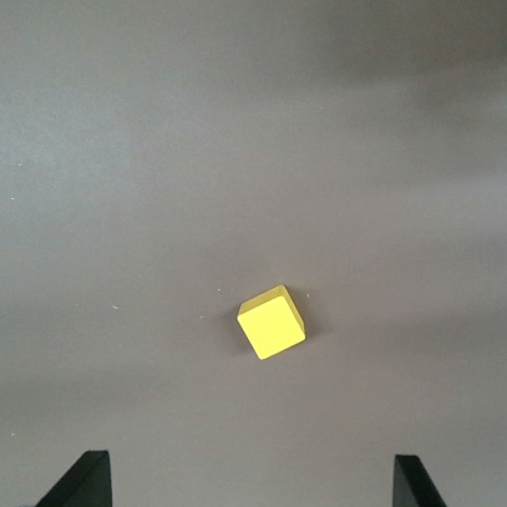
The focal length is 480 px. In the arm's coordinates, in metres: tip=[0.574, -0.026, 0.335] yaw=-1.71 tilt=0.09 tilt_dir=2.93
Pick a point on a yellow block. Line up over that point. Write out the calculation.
Yellow block: at (269, 319)
Spot straight below the gripper: (276, 282)
Error right in the picture ≈ -0.006 m
Error up in the picture ≈ -0.025 m
Picture right, in the arm's axes = (cos(yaw), sin(yaw)) = (cos(-1.71), sin(-1.71)) = (-0.139, -0.990)
Picture up, in the arm's axes = (-sin(yaw), cos(yaw)) = (0.990, -0.139)
Move = error right × picture right + error up × picture up = -0.006 × (-0.139, -0.990) + (-0.025) × (0.990, -0.139) = (-0.024, 0.009) m
Goal = tip + move = (0.574, -0.026) + (-0.024, 0.009) = (0.550, -0.017) m
Length of the move = √((-0.024)² + 0.009²) = 0.026 m
Lined up to begin with (within 0.02 m)? 0.026 ≥ 0.02, so no
